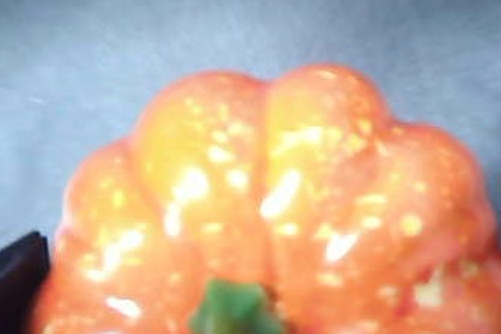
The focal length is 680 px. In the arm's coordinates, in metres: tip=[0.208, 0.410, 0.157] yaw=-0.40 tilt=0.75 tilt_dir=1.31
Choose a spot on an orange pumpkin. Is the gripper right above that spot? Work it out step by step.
Orange pumpkin: pixel (318, 229)
Going straight down, the gripper lands at: (283, 251)
Gap right in the image ≈ 0.008 m
Gap up in the image ≈ -0.002 m
Image right, in the arm's axes = (cos(yaw), sin(yaw)) = (cos(-0.40), sin(-0.40)) = (0.921, -0.389)
Image up, in the arm's axes = (-sin(yaw), cos(yaw)) = (0.389, 0.921)
Move = gap right * image right + gap up * image up = 0.008 * (0.921, -0.389) + (-0.002) * (0.389, 0.921) = (0.007, -0.005) m
Goal = tip + move = (0.208, 0.410) + (0.007, -0.005) = (0.215, 0.405) m
Distance to move = sqrt(0.007^2 + (-0.005)^2) = 0.009 m
Lined up (within 0.02 m)? 0.009 < 0.02, so yes
